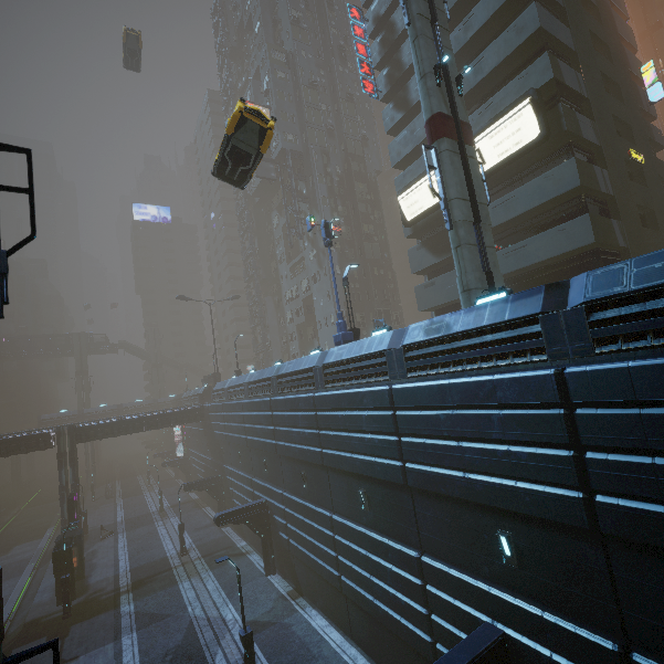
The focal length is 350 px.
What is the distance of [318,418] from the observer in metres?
17.8

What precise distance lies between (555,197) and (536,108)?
477cm

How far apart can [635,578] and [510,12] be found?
28061mm

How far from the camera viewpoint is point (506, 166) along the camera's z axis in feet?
68.7

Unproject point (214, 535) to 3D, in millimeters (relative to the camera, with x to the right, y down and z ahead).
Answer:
(-10886, 18897, 32317)

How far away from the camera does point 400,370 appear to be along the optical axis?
13288 mm

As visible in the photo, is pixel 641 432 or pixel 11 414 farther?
pixel 11 414

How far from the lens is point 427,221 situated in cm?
2621

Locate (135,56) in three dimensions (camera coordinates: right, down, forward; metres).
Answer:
(-19.93, -27.80, 36.01)

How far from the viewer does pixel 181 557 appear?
93.9ft

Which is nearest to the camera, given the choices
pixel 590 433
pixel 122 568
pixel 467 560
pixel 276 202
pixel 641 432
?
pixel 641 432

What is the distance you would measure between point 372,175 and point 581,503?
170 ft

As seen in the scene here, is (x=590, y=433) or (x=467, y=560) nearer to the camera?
(x=590, y=433)

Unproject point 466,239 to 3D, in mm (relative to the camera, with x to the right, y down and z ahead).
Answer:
(5114, -3512, 13580)

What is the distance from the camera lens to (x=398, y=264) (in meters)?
77.8

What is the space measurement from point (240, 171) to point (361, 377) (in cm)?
1054

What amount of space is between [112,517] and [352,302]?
130 feet

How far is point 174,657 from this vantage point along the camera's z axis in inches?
682

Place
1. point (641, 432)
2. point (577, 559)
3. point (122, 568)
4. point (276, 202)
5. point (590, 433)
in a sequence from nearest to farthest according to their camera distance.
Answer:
1. point (641, 432)
2. point (590, 433)
3. point (577, 559)
4. point (122, 568)
5. point (276, 202)

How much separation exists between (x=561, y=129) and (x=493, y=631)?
21.9 metres

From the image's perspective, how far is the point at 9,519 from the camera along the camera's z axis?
165 ft

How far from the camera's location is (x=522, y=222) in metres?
21.7

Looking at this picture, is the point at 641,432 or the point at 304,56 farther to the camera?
the point at 304,56
